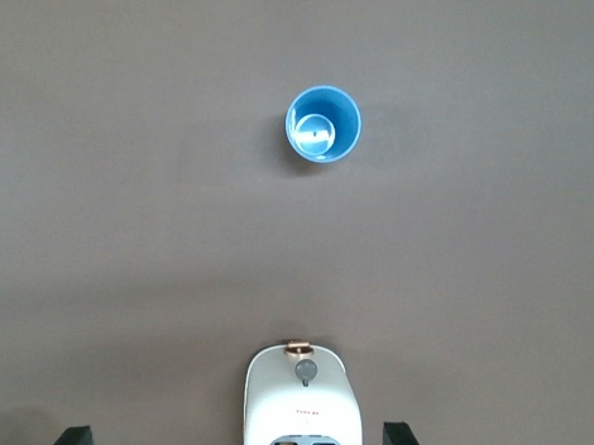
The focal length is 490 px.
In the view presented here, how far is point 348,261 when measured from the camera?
2.186 ft

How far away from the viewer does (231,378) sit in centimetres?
67.1

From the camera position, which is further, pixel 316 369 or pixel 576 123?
pixel 576 123

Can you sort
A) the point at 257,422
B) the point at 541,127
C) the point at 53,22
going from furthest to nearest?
the point at 541,127 > the point at 53,22 > the point at 257,422

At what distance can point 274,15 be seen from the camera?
63.8 centimetres

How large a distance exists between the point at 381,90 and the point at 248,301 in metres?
0.33

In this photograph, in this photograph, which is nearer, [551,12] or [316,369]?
[316,369]

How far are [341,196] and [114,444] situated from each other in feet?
1.57

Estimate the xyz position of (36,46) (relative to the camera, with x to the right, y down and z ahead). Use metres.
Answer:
(-0.336, -0.227, 0.624)

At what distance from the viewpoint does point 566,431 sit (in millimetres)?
702

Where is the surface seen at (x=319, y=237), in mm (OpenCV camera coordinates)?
(29, 20, 662)

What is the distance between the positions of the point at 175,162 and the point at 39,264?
23.3 centimetres

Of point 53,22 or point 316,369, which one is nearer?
point 316,369

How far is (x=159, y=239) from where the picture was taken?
0.65 m

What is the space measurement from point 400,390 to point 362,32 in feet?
1.59

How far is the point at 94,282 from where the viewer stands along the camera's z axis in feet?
2.13

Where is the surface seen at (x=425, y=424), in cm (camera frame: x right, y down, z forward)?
(18.3, 28.9, 68.9)

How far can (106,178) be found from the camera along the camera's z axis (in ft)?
2.10

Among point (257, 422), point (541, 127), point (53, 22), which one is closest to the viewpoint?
point (257, 422)

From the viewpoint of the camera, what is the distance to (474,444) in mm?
696

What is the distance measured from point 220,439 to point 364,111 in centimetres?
49.6

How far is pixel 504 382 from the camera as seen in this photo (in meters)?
0.69

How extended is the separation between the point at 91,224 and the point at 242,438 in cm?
36.6
